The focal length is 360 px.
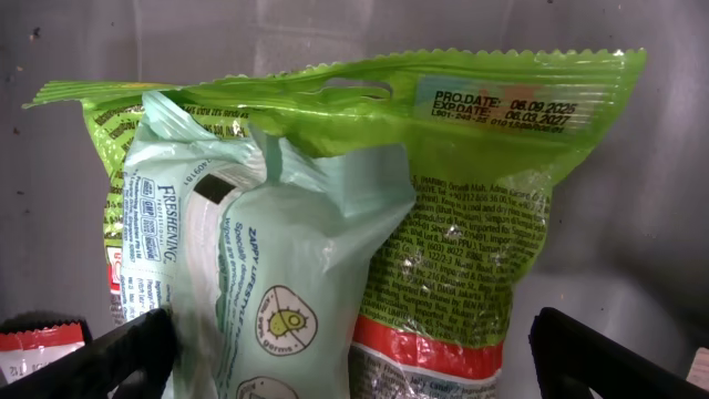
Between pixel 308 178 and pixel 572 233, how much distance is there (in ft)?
0.263

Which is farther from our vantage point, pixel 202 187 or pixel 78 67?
pixel 78 67

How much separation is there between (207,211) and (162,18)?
0.225ft

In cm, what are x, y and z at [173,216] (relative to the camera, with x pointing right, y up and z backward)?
(-4.2, -0.4, -8.2)

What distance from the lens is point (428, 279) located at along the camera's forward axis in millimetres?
86

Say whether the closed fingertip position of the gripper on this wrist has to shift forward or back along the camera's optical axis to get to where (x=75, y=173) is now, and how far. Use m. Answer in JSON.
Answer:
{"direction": "forward", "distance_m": 0.024}

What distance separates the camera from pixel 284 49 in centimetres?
10.4

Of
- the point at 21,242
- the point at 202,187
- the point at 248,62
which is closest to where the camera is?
the point at 202,187

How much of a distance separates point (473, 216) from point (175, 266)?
7.1 centimetres

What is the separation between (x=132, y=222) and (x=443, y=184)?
0.250 feet

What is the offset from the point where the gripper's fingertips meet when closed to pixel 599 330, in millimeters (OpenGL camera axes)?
(77, -7, -15)

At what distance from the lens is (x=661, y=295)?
103mm

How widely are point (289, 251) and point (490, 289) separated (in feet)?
0.158

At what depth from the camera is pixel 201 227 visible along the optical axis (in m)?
0.078

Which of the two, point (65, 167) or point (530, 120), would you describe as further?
point (65, 167)

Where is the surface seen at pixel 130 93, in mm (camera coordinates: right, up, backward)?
(-60, 28, -95)

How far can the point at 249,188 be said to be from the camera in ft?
0.251

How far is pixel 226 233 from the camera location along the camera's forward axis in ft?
0.242

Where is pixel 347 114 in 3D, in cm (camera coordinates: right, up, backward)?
(-0.2, 2.2, -9.4)

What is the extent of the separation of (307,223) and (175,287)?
0.039 m

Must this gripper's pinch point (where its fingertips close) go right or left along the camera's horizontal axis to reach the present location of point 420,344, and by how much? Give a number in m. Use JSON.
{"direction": "right", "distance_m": 0.017}

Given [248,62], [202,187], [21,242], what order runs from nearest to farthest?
[202,187] < [248,62] < [21,242]

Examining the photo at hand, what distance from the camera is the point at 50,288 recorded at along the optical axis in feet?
0.426

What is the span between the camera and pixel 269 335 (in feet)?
0.238

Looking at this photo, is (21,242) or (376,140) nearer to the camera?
(376,140)

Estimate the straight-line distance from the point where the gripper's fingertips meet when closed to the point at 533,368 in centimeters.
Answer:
6.8

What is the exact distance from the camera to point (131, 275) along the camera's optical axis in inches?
3.47
